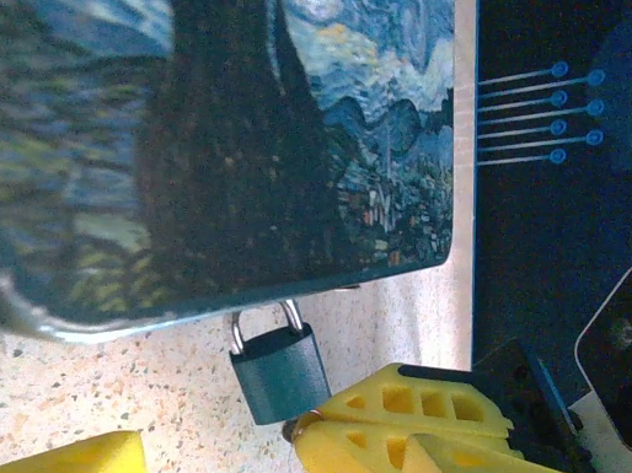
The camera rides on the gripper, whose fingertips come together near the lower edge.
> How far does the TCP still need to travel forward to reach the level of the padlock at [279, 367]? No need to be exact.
4 cm
